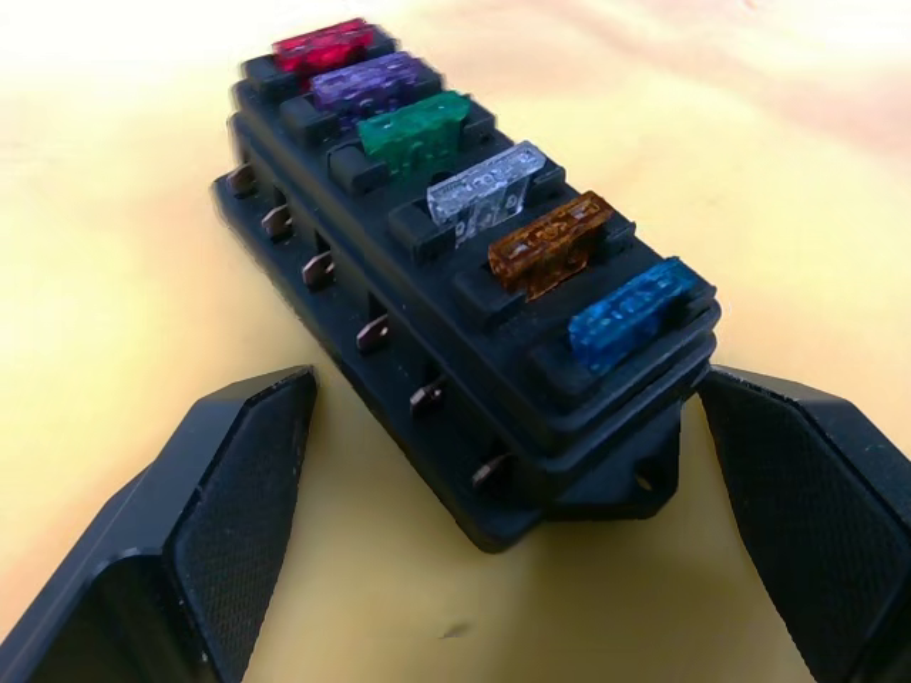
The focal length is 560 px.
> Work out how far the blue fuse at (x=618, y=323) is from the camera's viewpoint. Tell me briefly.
Around 0.072 m.
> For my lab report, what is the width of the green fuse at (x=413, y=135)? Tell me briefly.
My estimate is 0.011 m.
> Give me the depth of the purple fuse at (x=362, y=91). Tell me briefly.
Maybe 0.097 m.
